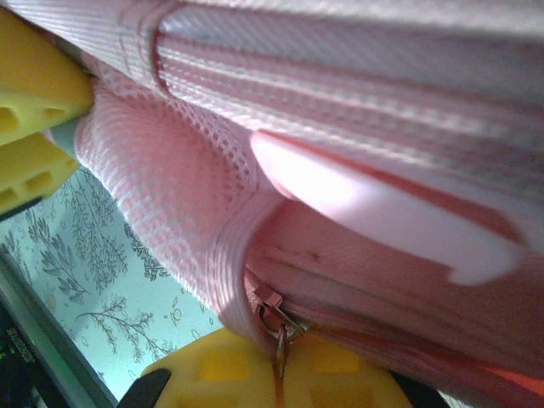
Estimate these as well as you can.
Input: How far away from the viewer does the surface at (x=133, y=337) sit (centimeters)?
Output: 19.8
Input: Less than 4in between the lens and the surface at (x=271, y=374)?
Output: Yes.
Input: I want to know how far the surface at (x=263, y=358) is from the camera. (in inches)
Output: 2.6
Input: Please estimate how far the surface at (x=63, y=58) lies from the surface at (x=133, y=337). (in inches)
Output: 6.3
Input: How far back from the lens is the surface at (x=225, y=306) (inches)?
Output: 2.9
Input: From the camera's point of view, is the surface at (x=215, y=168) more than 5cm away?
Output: Yes.
